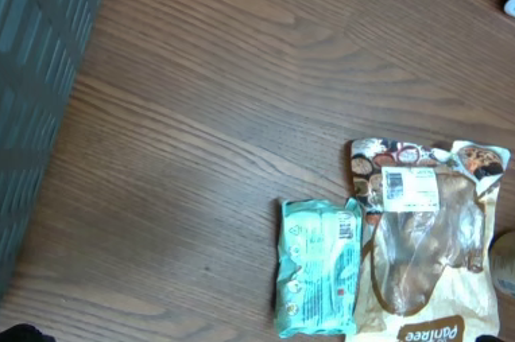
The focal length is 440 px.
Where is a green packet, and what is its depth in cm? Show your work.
Pixel: (321, 225)
Opposite edges: (314, 335), (321, 201)
Span in the image = √((321 - 314)² + (335 - 201)²) = 134 px
Real span ≈ 11.5 cm
Depth = focal length × real span / span in the image = 440 × 11.5 / 134 = 37.8 cm
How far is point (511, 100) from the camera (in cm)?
43.9
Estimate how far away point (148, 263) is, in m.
0.378
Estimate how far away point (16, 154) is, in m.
0.226
